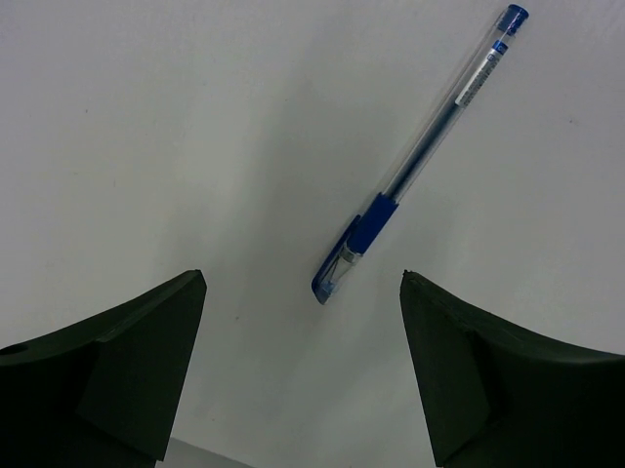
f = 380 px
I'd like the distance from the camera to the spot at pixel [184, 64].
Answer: About 15.9 centimetres.
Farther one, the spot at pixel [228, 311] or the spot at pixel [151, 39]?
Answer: The spot at pixel [228, 311].
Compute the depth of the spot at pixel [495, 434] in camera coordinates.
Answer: About 7.2 centimetres.
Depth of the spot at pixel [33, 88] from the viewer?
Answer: About 17.1 centimetres.
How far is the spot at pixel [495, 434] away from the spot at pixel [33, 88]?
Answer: About 21.6 centimetres.
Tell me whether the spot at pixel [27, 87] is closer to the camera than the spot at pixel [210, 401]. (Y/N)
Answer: Y.
